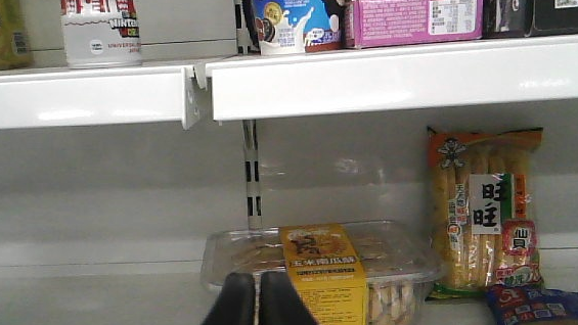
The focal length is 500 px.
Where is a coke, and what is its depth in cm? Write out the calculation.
Position in the image: (97, 6)
Edges: (63, 13), (133, 5)
Span in pixels = √((133 − 63)² + (13 − 5)²) = 70 px
Actual span ≈ 4.7 cm
Distance from the camera = focal length × actual span ÷ span in pixels = 500 × 4.7 ÷ 70 = 33.6 cm
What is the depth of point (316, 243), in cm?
54.6
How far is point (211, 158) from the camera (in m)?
0.671
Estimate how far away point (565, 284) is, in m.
0.611
